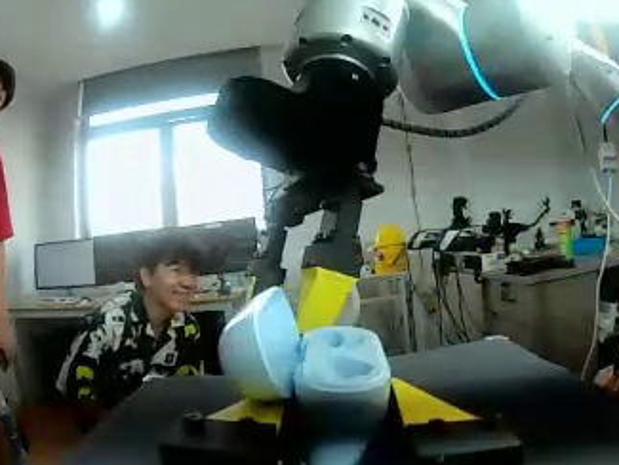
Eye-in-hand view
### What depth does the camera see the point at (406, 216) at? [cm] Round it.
Estimated at 272 centimeters.

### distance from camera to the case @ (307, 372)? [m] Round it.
I'd estimate 0.09 meters.

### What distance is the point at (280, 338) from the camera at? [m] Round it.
It's 0.10 meters away.

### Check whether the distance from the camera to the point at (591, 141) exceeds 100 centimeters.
Yes

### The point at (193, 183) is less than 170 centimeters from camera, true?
No

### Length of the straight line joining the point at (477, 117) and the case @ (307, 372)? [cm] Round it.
Approximately 300 centimeters.

